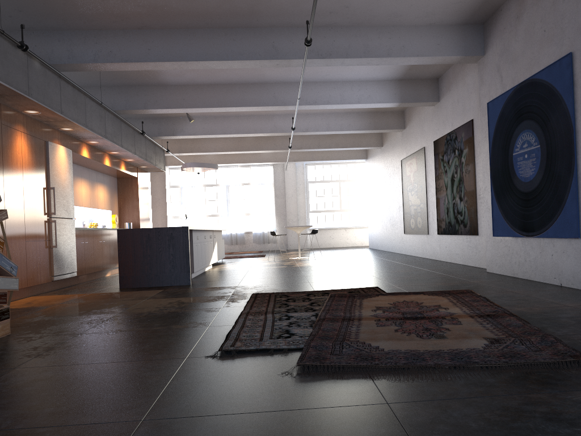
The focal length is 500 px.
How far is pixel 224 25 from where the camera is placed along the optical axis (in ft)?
25.1

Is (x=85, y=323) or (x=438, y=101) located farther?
(x=438, y=101)

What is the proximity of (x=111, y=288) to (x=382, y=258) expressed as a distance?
23.4ft

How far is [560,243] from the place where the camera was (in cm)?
609

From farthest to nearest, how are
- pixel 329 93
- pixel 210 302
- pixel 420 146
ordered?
pixel 420 146, pixel 329 93, pixel 210 302

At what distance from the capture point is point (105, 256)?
10738 mm

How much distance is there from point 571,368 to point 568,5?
473 cm

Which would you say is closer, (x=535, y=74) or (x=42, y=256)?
(x=535, y=74)

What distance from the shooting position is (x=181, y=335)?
4.09m

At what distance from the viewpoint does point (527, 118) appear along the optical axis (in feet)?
22.1

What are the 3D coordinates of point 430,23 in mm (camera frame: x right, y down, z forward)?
(1858, -3226, 7893)

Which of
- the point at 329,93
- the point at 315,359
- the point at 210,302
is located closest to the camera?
the point at 315,359

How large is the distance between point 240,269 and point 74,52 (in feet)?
17.7

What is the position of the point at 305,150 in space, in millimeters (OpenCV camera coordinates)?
(-213, -2612, 16654)

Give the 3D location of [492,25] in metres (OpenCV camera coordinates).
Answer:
(2.76, -3.10, 7.68)

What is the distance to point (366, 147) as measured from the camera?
16.7 meters

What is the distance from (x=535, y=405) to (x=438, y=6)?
21.4ft

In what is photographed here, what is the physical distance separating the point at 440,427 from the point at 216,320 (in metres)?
3.06

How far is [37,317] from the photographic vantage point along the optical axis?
5426 millimetres

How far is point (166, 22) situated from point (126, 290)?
4082 mm

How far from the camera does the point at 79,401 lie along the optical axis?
8.27ft

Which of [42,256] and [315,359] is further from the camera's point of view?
[42,256]

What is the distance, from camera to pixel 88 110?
8.74 meters
